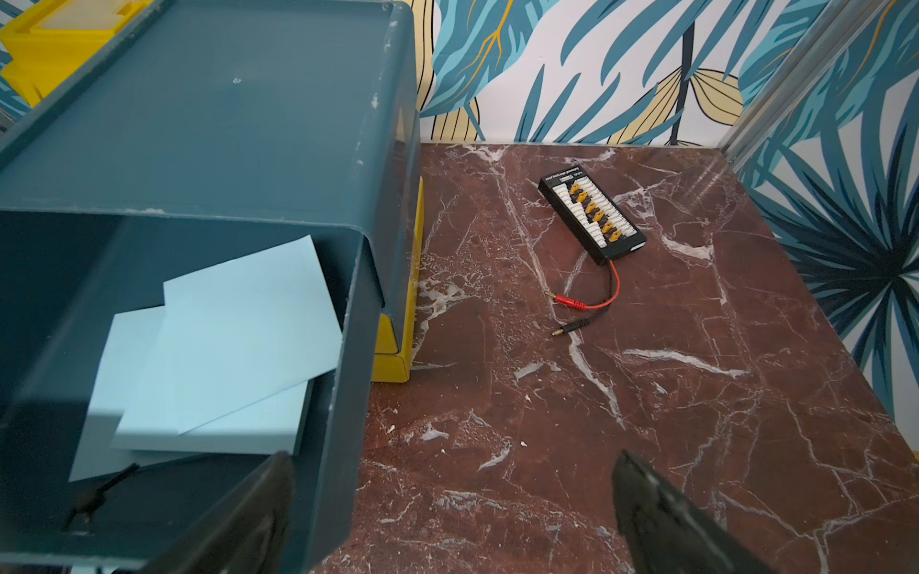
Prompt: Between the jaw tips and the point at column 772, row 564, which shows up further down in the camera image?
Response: The point at column 772, row 564

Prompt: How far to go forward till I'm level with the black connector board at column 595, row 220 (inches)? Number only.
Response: 14

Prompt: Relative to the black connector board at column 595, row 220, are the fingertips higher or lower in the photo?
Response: Lower

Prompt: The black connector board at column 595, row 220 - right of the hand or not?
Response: Yes

